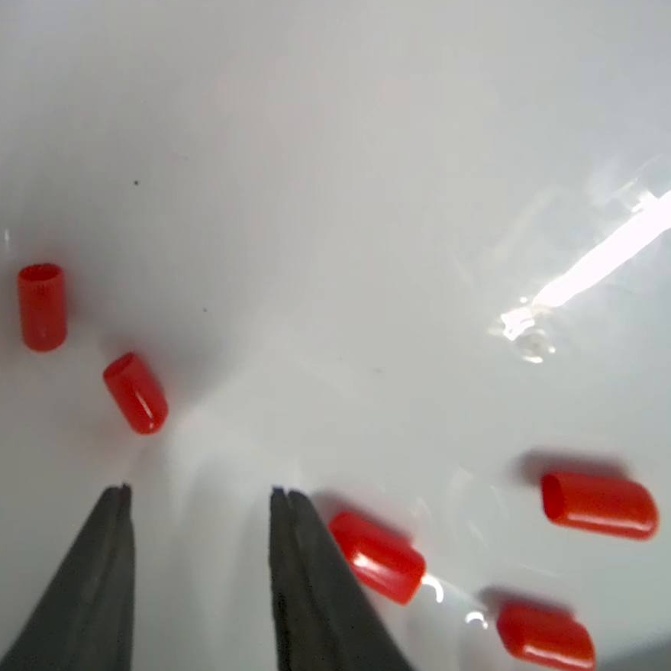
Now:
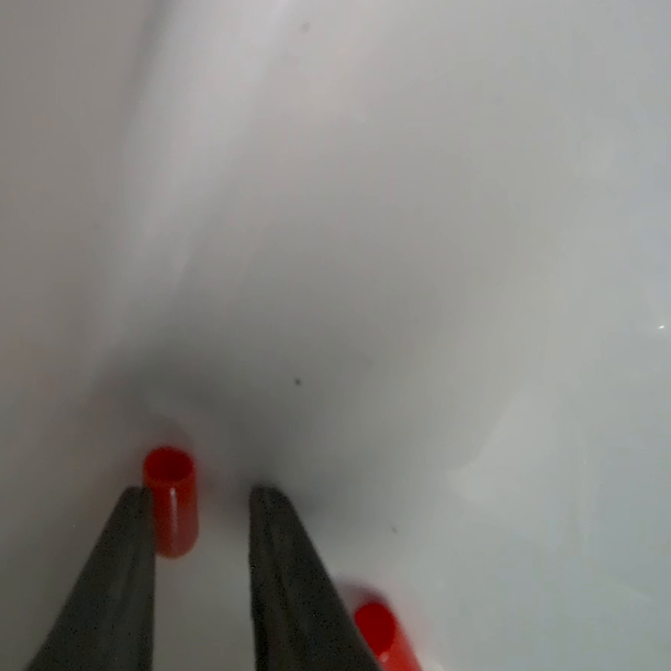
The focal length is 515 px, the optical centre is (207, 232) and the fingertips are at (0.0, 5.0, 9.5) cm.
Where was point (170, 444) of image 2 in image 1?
[41, 261]
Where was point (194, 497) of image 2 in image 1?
[62, 298]
